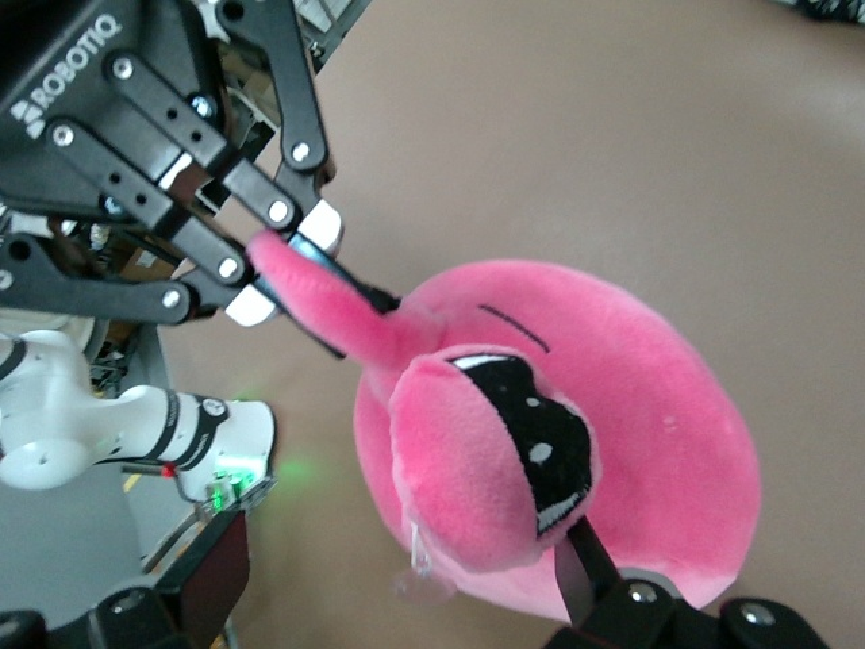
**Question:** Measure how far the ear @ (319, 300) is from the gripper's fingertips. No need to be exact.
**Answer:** 3 inches

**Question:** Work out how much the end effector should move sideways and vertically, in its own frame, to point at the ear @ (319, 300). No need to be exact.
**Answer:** 1 inch to the left / 3 inches up

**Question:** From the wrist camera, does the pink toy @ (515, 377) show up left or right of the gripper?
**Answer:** Right

